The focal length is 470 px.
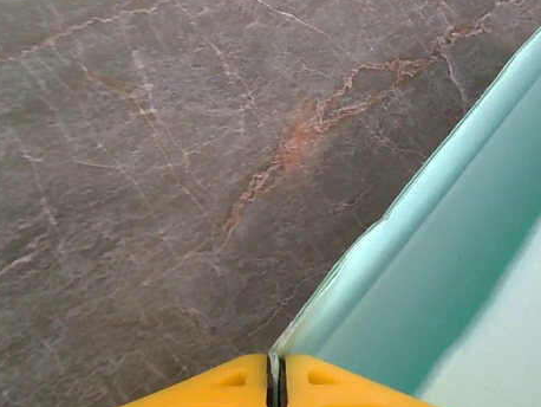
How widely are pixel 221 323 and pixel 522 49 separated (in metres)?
0.129

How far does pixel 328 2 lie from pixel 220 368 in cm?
10.3

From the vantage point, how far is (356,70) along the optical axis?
134 mm

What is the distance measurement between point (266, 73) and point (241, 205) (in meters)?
0.035

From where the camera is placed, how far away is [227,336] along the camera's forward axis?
0.114 meters

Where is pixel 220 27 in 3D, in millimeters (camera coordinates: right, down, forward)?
(-13, -45, 118)

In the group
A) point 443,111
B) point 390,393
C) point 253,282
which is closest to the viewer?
point 390,393

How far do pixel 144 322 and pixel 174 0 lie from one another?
78 millimetres

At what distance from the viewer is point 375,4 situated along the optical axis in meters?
0.138

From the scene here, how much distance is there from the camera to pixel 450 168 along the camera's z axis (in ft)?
0.459

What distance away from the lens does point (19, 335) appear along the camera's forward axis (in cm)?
9.7

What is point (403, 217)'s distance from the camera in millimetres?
129

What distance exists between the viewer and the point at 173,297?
0.110 m

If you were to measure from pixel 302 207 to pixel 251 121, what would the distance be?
27mm

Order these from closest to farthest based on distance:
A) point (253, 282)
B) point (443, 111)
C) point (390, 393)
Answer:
point (390, 393)
point (253, 282)
point (443, 111)

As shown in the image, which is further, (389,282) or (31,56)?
(389,282)

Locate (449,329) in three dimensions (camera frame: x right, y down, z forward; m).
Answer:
(0.051, 0.036, 0.131)

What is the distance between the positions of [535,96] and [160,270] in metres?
0.132

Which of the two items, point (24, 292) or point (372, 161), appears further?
point (372, 161)

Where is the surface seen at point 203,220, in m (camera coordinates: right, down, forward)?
(-0.016, 0.004, 0.114)

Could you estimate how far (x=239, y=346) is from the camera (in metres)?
0.115

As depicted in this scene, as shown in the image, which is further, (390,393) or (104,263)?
(104,263)

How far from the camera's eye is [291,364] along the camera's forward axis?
82 millimetres
